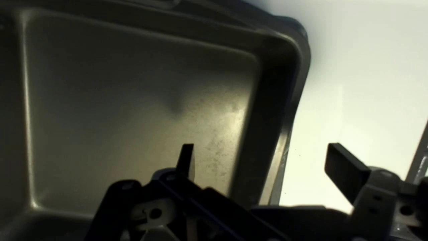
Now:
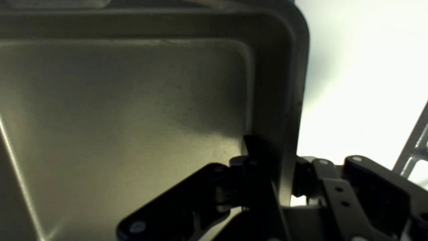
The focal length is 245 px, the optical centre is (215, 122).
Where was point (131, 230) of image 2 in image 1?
on the gripper
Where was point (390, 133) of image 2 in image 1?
[405, 138]
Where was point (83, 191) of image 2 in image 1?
hidden
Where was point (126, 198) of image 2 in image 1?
hidden
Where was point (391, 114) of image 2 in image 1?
[404, 122]
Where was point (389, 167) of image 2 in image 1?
[407, 167]
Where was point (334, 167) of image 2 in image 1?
on the gripper
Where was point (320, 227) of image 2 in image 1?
on the gripper
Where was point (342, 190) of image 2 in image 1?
on the gripper
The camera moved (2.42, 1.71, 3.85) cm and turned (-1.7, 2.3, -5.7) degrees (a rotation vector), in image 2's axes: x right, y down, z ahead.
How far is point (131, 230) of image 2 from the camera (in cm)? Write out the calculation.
In image 1: it moves with the camera, so can't triangulate
Depth ≈ 8.2 cm
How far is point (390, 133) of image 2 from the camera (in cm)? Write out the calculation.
In image 1: (405, 138)
Lens distortion: small
Without the rotation = (405, 138) rotated by (1.7, -2.3, 5.7) degrees = (387, 148)
Parallax in y = 148 − 133 = 15 px
Pixels from centre = 148 − 122 = 26 px
Depth = (focal length × move down − pixels from centre × move ahead) / parallax = (245 × 1.71 − 26 × 3.85) / 15 = (418.95 − 100.1) / 15 = 318.85 / 15 = 21.3 cm
